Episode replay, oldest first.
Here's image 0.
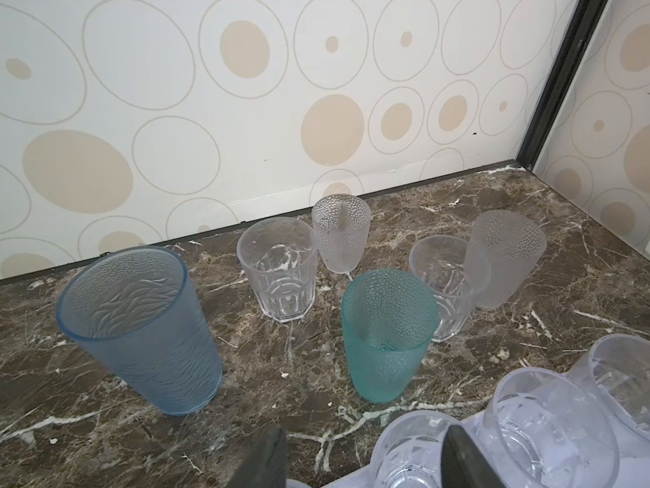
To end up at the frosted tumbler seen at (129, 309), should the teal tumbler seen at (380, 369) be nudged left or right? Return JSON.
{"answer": "left"}
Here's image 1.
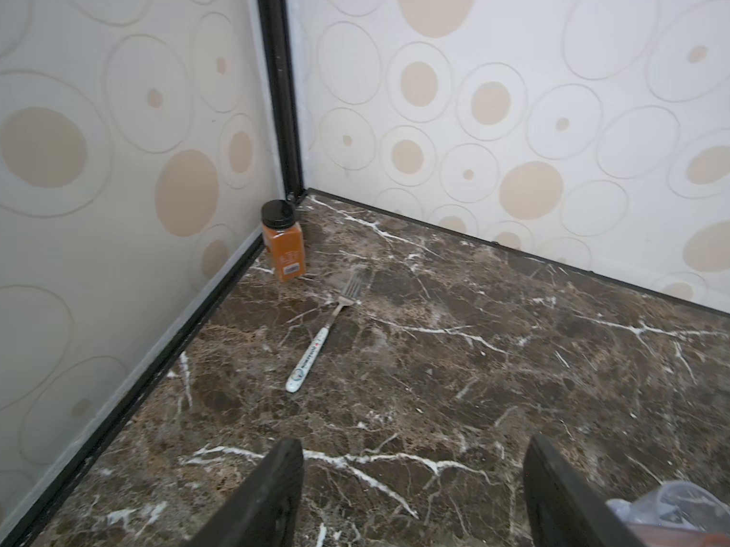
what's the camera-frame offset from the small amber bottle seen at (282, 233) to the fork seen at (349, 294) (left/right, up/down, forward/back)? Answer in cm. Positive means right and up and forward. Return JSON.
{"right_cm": 7.4, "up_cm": -7.8, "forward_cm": 6.0}
